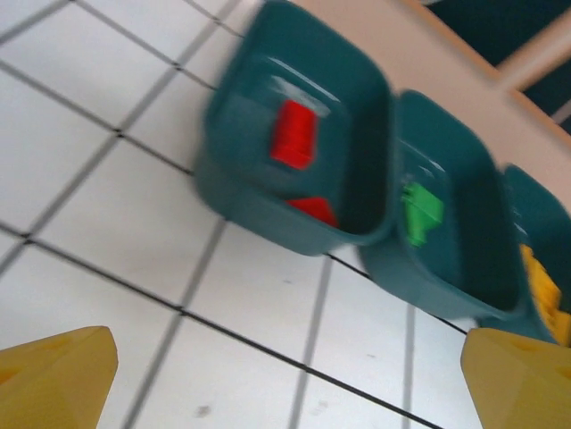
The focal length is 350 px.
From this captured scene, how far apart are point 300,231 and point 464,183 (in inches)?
11.81

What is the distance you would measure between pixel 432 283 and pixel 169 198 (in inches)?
8.39

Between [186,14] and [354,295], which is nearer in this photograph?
[354,295]

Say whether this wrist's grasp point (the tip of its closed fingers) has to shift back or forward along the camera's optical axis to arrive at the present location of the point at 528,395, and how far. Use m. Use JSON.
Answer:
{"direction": "back", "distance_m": 0.023}

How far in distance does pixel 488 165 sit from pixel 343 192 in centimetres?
21.0

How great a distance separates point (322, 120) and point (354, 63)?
0.070m

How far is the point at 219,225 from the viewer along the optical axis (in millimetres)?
273

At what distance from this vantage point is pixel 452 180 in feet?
1.515

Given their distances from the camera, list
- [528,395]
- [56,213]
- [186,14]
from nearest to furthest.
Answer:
[528,395] → [56,213] → [186,14]

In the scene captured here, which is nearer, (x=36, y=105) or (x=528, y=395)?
(x=528, y=395)

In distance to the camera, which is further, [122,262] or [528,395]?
[122,262]

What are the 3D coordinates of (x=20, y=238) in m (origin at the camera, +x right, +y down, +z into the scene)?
(-0.153, 0.013, 0.203)

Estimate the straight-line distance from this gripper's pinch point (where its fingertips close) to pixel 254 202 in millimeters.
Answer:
148

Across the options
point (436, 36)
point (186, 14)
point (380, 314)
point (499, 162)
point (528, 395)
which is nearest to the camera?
point (528, 395)

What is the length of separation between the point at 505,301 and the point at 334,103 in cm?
27.3

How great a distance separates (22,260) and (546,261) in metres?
0.580

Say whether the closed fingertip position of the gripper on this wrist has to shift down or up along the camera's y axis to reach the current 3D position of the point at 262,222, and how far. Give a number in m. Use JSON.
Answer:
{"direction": "up", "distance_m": 0.030}

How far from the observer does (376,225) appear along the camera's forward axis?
0.274m

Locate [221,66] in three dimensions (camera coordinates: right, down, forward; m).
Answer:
(-0.063, -0.151, 0.356)

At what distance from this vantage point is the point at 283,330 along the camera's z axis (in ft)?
0.855

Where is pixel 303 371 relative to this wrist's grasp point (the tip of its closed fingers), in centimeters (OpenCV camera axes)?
(1.3, 7.8, 16.1)

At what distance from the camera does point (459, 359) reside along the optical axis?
33.9 centimetres

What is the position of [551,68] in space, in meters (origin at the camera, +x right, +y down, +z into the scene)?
(0.325, -0.180, 0.424)

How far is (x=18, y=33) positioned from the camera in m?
0.260

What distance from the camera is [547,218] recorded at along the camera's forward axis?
48.6cm

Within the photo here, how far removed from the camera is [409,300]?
0.325 meters

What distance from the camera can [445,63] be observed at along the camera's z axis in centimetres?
45.0
